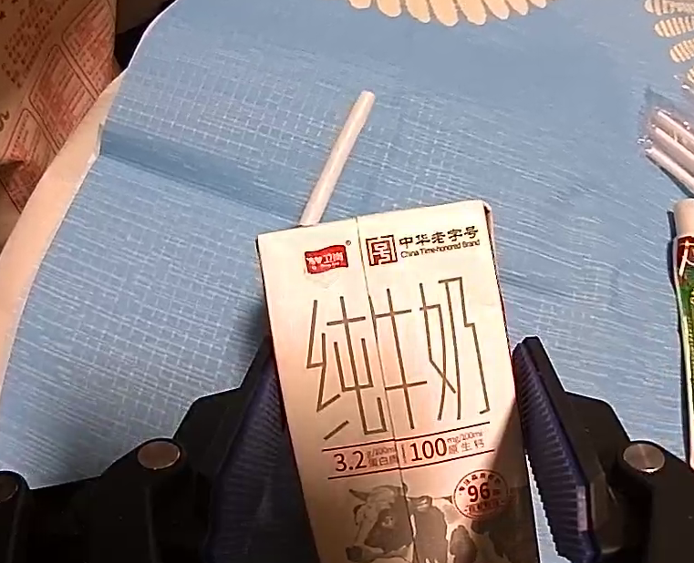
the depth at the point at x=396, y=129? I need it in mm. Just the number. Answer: 198
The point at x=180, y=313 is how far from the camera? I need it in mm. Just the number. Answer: 166
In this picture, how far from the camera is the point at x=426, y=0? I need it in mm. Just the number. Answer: 230
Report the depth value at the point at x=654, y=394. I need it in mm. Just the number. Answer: 182
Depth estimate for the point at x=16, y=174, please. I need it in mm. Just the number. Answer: 268
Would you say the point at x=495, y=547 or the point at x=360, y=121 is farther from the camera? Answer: point at x=360, y=121
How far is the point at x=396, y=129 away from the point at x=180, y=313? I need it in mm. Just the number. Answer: 100
